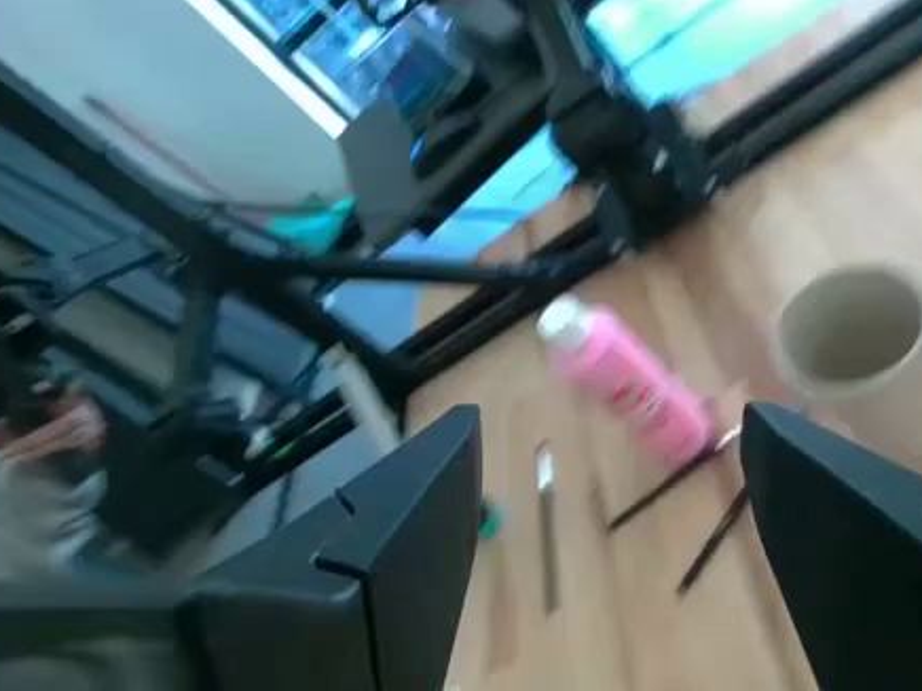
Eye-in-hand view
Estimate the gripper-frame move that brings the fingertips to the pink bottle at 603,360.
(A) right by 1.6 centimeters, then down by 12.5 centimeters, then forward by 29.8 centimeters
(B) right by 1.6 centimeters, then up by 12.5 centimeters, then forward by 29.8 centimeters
A
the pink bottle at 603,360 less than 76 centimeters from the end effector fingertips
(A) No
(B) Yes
B
